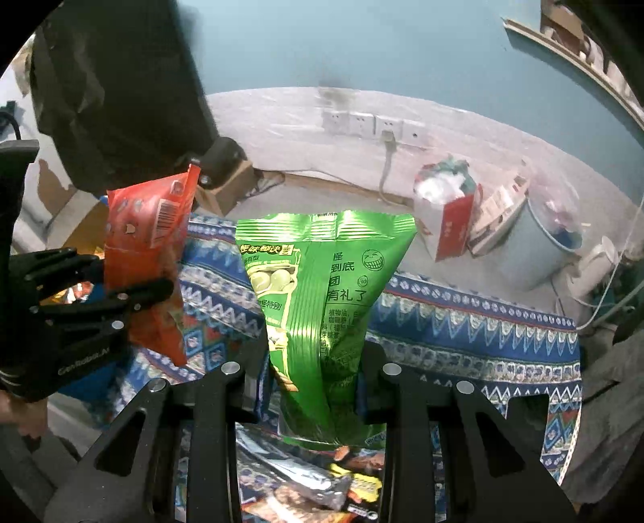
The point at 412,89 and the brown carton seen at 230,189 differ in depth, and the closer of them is the point at 412,89.
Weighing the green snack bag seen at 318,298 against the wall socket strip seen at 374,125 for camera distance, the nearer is the green snack bag.
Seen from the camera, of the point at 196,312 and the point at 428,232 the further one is the point at 428,232.
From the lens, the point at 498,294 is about 0.628 m away.
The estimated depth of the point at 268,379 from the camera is 0.079 m.
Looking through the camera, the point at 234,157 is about 0.921 m away.
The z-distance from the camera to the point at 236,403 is 0.064 m.
